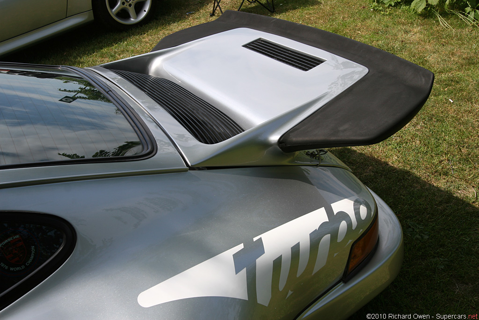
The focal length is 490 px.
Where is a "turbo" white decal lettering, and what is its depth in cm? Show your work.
Location: (260, 258)
Edges: (143, 306), (372, 212)
Apparent span = sqrt((372 - 143)^2 + (306 - 212)^2) = 248 px
Real span ≈ 59.9 cm
Depth = focal length * real span / apparent span = 490 * 59.9 / 248 = 118.4 cm
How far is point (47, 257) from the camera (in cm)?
107.3
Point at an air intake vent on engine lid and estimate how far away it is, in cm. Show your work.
Location: (186, 108)
Edges: (112, 70), (233, 136)
Apparent span = sqrt((233 - 112)^2 + (136 - 70)^2) = 138 px
Real span ≈ 42.5 cm
Depth = focal length * real span / apparent span = 490 * 42.5 / 138 = 150.9 cm
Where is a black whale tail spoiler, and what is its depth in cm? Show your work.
Location: (276, 87)
Edges: (101, 66), (427, 97)
Apparent span = sqrt((427 - 101)^2 + (97 - 66)^2) = 327 px
Real span ≈ 100.0 cm
Depth = focal length * real span / apparent span = 490 * 100.0 / 327 = 149.8 cm
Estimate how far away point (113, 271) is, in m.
1.079
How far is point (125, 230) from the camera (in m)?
1.111
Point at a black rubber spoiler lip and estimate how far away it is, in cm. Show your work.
Location: (349, 106)
Edges: (173, 33), (412, 116)
Apparent span = sqrt((412 - 173)^2 + (116 - 33)^2) = 253 px
Real span ≈ 70.8 cm
Depth = focal length * real span / apparent span = 490 * 70.8 / 253 = 137.1 cm
